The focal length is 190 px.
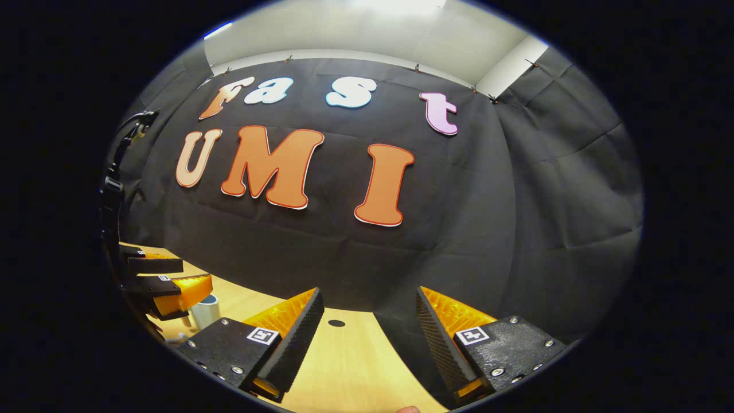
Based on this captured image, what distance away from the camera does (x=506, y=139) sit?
61.4 centimetres

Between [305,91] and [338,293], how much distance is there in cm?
91.9

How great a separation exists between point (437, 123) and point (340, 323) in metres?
0.893

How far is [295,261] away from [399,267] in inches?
14.41

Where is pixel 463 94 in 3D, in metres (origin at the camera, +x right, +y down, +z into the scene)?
(0.491, -0.681, 0.666)

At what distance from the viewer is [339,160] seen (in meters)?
0.583

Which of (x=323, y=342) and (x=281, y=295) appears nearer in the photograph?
(x=323, y=342)

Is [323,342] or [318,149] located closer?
[323,342]

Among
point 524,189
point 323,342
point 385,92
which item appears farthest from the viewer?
point 385,92

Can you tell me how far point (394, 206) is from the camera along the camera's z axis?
0.601 m

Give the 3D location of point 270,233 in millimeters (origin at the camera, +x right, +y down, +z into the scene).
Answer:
(-337, 84, 570)

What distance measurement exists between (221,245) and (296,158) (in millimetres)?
488

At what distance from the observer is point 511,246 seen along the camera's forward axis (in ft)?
1.569

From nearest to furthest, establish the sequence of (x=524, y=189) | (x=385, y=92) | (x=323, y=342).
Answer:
(x=323, y=342) < (x=524, y=189) < (x=385, y=92)

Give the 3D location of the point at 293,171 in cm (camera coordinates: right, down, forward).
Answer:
(-24.7, -15.3, 56.6)

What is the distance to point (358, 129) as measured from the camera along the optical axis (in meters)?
0.589

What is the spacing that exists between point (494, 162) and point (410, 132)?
0.365 metres

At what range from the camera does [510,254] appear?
47.0 centimetres

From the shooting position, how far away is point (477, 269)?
50.8cm

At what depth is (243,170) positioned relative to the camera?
544 millimetres

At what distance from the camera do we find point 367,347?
34.8 centimetres

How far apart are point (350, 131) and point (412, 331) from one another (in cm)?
84.9
